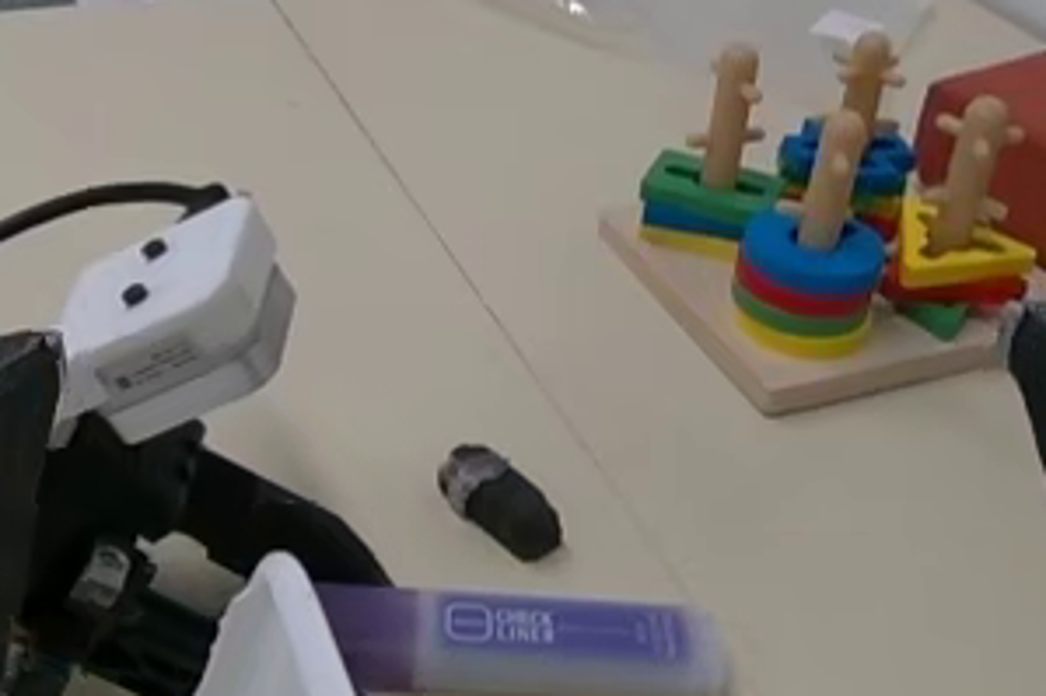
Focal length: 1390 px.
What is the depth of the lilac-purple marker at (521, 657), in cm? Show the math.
Actual span ~ 2.4 cm
Edges: (520, 695), (525, 597)
Span in pixels = sqrt((525 - 520)**2 + (695 - 597)**2) = 98 px
Distance from the camera = focal length * actual span / span in pixels = 1390 * 2.4 / 98 = 34.0 cm
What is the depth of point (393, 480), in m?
0.419
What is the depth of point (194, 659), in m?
0.321
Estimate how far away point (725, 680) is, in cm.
35.3
